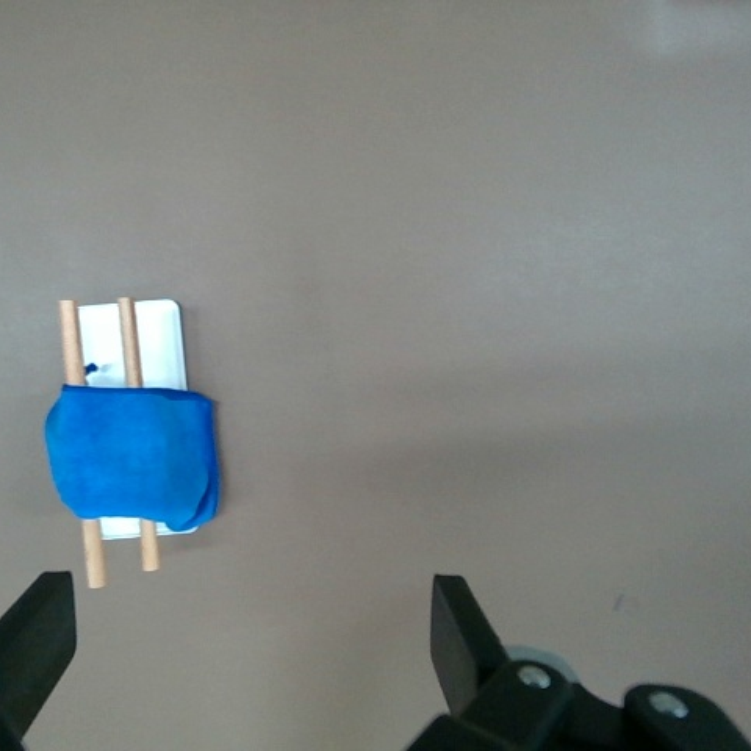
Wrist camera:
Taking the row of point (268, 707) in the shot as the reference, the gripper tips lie above it.
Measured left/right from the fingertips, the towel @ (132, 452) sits 13 cm to the left.
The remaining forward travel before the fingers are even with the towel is 36 cm.
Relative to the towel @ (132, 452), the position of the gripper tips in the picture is lower.
